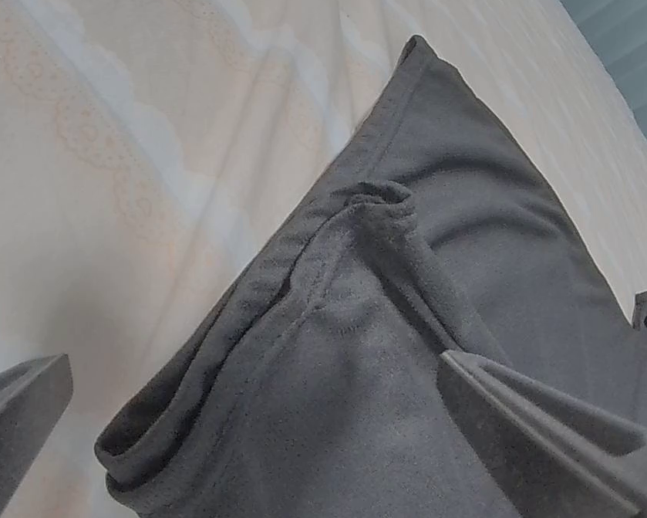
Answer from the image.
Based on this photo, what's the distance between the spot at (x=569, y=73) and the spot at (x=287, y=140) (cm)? 64.9cm.
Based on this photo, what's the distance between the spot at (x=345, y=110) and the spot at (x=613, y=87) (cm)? 121.7cm.
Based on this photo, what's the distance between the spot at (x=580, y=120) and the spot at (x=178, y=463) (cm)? 61.5cm.
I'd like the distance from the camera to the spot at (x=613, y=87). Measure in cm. 97.3cm.
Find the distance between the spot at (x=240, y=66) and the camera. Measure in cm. 14.9cm.
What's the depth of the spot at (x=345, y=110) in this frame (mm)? 178mm.
